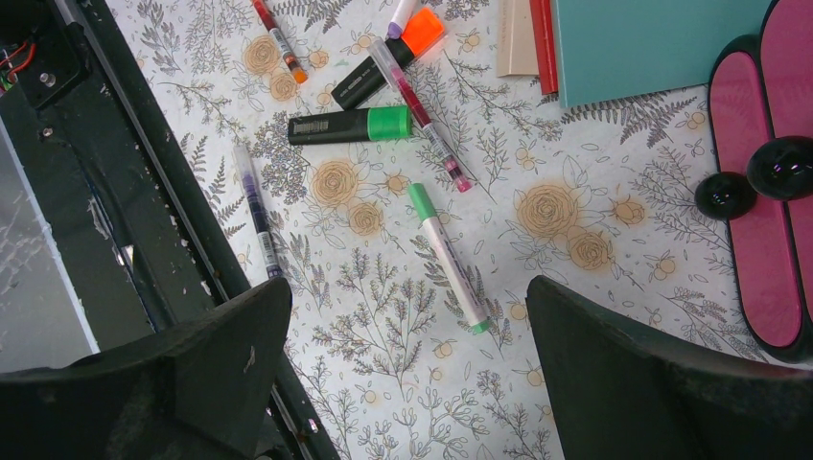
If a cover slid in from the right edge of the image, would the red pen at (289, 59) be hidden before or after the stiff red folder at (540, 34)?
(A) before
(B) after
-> B
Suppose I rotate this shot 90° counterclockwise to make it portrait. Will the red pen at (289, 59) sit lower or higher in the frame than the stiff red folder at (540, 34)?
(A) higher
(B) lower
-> B
